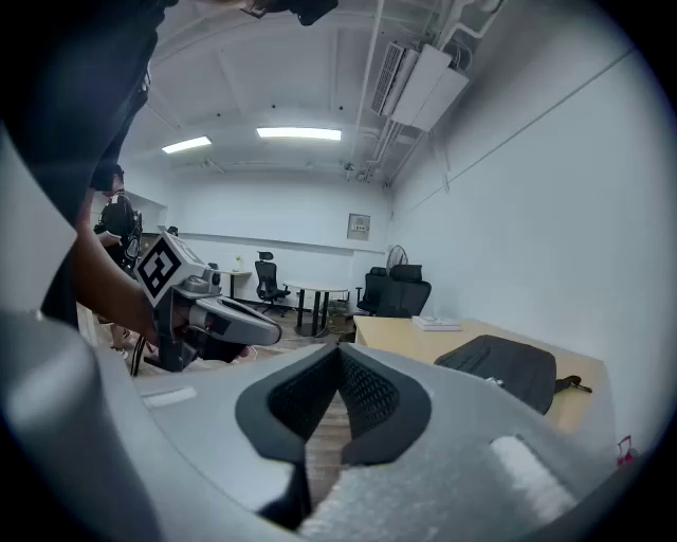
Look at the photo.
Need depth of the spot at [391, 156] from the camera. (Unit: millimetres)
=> The depth is 2441 mm.
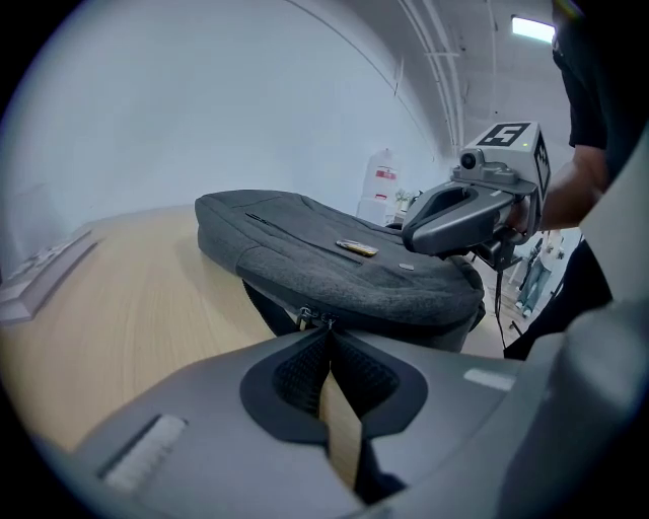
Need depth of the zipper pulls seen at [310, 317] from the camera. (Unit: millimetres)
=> The depth is 118 mm.
